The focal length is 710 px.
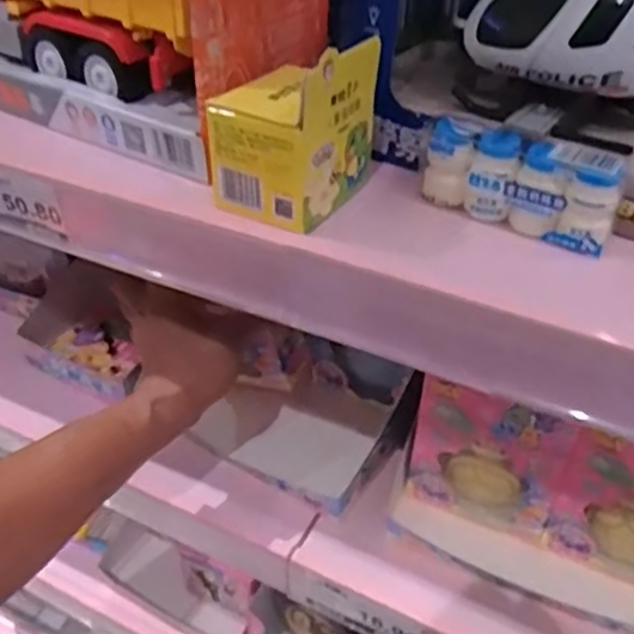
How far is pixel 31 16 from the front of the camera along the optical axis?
467mm

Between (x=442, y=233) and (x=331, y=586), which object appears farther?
(x=331, y=586)

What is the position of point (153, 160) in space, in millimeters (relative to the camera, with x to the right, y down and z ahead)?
(-102, -98, 446)

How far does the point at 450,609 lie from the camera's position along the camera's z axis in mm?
513

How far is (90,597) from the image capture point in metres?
0.80

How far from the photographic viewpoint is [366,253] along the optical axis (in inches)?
14.05

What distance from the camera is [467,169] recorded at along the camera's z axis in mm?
389

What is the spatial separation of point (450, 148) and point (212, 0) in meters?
0.15

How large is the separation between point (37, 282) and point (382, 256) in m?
0.52

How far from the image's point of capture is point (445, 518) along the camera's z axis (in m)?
0.56

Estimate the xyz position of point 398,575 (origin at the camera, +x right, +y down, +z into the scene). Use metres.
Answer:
(0.061, 0.194, 0.531)

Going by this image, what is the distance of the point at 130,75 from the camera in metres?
0.44

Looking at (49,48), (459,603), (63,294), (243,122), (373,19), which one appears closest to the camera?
(243,122)

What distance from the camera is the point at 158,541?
0.88 meters

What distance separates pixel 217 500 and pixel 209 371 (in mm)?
136

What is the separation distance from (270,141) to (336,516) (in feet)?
1.07

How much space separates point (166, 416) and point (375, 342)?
20.2 cm

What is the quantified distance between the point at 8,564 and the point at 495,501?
34.5 cm

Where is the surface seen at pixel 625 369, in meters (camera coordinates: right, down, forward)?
(0.130, 0.022, 0.299)

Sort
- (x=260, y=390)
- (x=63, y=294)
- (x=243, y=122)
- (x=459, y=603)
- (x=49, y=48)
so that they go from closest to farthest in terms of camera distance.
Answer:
(x=243, y=122)
(x=49, y=48)
(x=459, y=603)
(x=260, y=390)
(x=63, y=294)

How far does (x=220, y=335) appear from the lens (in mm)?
529

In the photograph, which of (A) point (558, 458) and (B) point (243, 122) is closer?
(B) point (243, 122)
